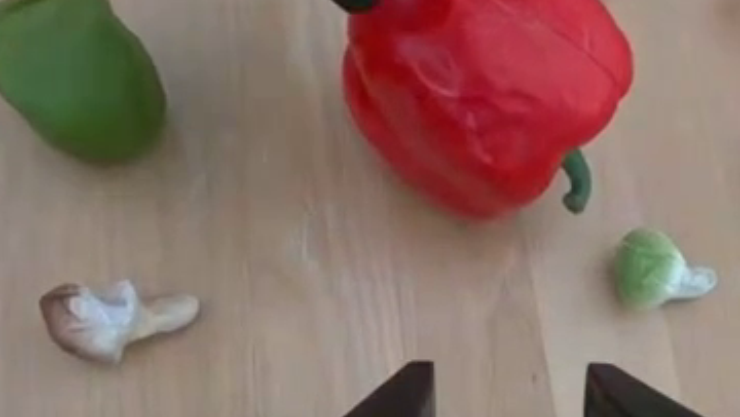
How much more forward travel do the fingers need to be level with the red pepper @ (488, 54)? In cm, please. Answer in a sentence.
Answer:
The remaining forward travel before the fingers are even with the red pepper @ (488, 54) is 9.0 centimetres.
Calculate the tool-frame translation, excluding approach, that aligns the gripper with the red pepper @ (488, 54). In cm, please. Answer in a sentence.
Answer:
The alignment correction needed for the red pepper @ (488, 54) in the tool frame is 0.2 centimetres left and 4.8 centimetres up.
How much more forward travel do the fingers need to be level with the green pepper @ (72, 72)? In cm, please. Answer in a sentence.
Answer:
The remaining forward travel before the fingers are even with the green pepper @ (72, 72) is 9.7 centimetres.
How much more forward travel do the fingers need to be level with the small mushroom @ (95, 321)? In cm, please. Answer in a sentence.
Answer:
The remaining forward travel before the fingers are even with the small mushroom @ (95, 321) is 6.8 centimetres.
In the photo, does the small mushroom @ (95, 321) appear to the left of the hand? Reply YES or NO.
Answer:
YES
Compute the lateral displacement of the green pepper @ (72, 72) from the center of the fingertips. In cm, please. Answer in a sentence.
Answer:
The arm's lateral step to align the jaws with the green pepper @ (72, 72) is 11.9 centimetres left.
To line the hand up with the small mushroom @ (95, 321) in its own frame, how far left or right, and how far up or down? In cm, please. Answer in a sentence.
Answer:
The in-plane displacement from the gripper axis to the small mushroom @ (95, 321) amounts to 10.9 centimetres left and 2.0 centimetres down.
